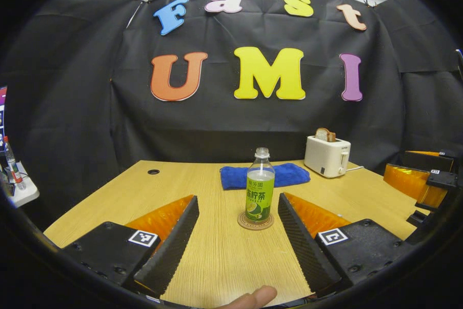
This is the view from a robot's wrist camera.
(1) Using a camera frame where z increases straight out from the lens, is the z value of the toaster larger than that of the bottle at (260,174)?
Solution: Yes
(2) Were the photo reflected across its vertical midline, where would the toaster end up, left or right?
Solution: Left
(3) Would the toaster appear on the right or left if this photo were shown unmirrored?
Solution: Right
